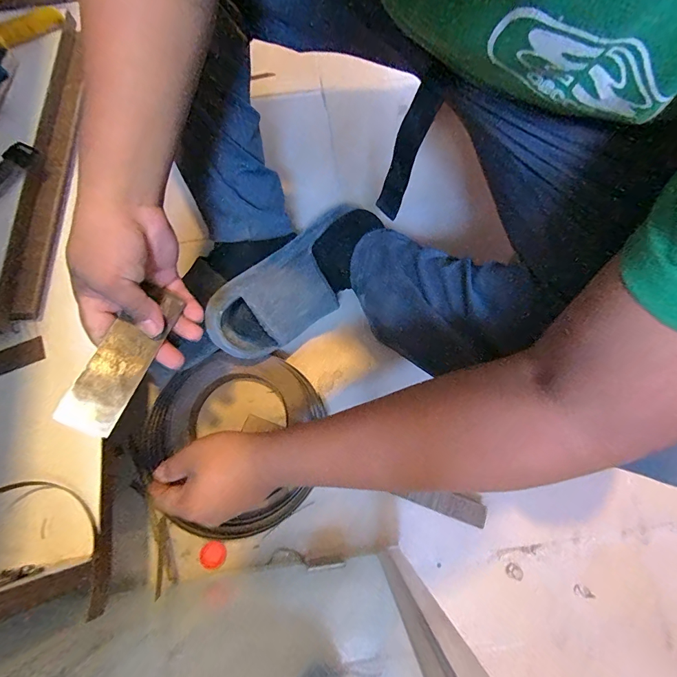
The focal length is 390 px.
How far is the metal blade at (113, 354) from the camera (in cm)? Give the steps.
Edge pixels: (161, 288), (77, 430)
Physical span parallel to the image plane ≈ 14.1 cm
Span in pixels = √((161 - 77)² + (430 - 288)²) = 165 px
Distance = focal length × physical span / span in pixels = 390 × 14.1 / 165 = 33.3 cm
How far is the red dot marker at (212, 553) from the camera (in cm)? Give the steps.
Edge pixels: (212, 540), (212, 570)
Physical span parallel to the image plane ≈ 3.6 cm
Span in pixels = 570 - 540 = 30 px
Distance = focal length × physical span / span in pixels = 390 × 3.6 / 30 = 46.8 cm
